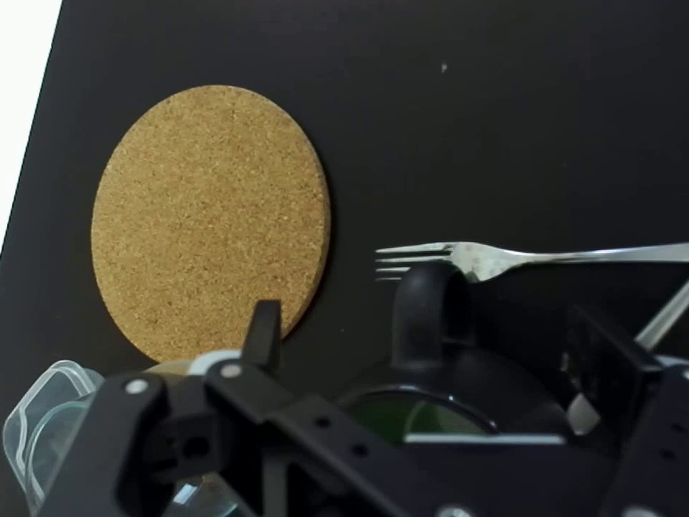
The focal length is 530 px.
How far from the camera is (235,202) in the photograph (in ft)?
1.095

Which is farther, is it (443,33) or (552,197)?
(443,33)

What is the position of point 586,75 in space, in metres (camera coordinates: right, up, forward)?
(0.119, 0.090, 0.266)

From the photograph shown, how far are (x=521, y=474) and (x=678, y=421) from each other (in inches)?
1.18

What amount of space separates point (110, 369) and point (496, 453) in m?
0.350

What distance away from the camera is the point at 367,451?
8.4cm

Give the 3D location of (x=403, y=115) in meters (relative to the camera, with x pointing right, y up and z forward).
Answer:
(0.033, 0.081, 0.301)

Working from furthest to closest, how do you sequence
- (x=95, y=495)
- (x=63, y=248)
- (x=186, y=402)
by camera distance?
(x=63, y=248) > (x=186, y=402) > (x=95, y=495)

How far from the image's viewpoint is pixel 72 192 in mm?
398

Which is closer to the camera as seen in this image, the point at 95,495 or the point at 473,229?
the point at 95,495

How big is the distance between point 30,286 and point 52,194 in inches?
3.01

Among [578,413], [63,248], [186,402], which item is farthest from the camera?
[63,248]

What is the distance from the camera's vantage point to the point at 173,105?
0.357 metres

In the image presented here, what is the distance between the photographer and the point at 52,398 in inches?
13.12

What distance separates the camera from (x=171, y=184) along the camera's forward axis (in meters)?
0.355

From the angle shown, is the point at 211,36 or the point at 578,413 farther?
the point at 211,36

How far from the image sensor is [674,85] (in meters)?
0.251

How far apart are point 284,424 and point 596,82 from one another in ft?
0.813

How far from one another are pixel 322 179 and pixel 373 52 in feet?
0.261

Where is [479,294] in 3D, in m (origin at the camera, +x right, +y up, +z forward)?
(0.071, -0.019, 0.283)

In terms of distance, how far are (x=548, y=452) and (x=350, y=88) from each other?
0.857 feet

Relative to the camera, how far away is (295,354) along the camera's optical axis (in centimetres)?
32.3

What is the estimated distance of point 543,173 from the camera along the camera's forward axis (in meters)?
0.272
